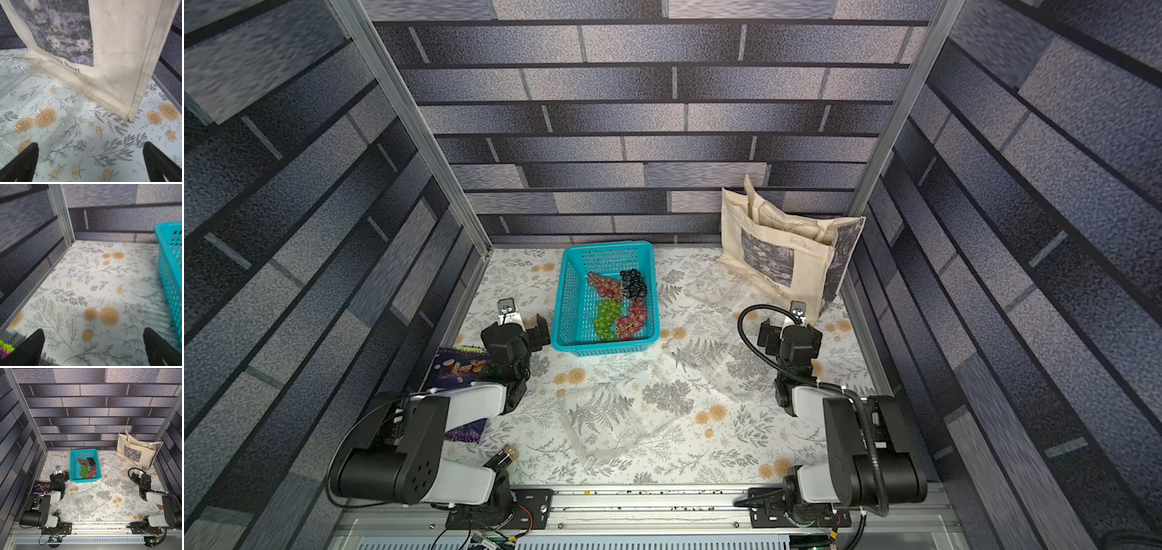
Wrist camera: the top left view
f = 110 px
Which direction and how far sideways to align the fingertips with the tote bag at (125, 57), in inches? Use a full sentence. I need to move sideways to line up with the tote bag at (125, 57), and the move is 2.1 inches to the right.
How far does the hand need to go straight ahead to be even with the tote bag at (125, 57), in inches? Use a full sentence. Looking down the gripper's axis, the fingertips are behind the tote bag at (125, 57) by 4.1 inches.
